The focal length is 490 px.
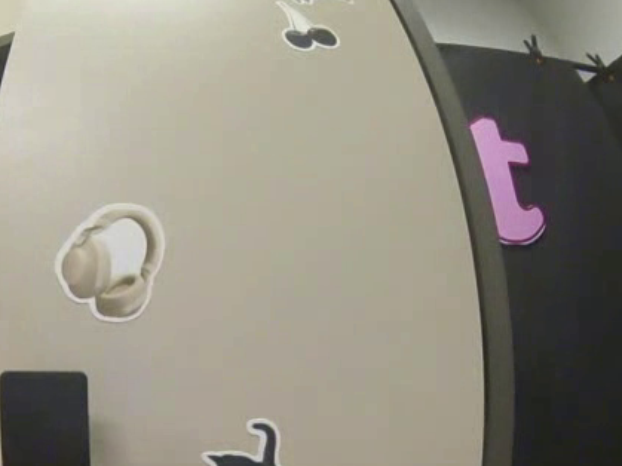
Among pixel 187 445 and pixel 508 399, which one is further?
pixel 508 399

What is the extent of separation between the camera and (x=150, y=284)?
233mm

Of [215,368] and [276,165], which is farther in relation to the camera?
[276,165]

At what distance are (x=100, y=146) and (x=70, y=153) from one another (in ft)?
0.064

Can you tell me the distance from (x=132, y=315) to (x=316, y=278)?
0.097 metres

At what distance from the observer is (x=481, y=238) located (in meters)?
0.261

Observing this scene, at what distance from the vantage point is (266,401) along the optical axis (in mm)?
217

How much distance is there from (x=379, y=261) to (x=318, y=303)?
4.1 cm

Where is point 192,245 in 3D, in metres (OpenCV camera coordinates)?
(-0.062, 0.007, 0.242)

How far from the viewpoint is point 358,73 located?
0.295 meters

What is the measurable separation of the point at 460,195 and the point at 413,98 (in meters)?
0.076

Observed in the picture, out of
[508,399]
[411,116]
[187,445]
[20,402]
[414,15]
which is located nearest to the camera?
[20,402]

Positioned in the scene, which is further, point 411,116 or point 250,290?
point 411,116

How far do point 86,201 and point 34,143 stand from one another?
66 millimetres

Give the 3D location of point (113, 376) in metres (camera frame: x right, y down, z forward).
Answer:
(-0.098, 0.081, 0.213)

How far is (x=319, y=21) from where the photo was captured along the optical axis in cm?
31.3

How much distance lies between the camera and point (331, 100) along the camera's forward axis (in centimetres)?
28.4

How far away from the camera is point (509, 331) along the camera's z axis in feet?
0.801

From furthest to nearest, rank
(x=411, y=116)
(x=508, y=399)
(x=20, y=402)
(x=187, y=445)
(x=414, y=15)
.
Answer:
(x=414, y=15), (x=411, y=116), (x=508, y=399), (x=187, y=445), (x=20, y=402)

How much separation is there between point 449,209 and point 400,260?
4.7 centimetres

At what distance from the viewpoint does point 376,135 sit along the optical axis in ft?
0.911

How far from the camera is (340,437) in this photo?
0.702 ft

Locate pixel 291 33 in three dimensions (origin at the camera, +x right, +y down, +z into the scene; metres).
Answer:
(-0.004, -0.157, 0.305)
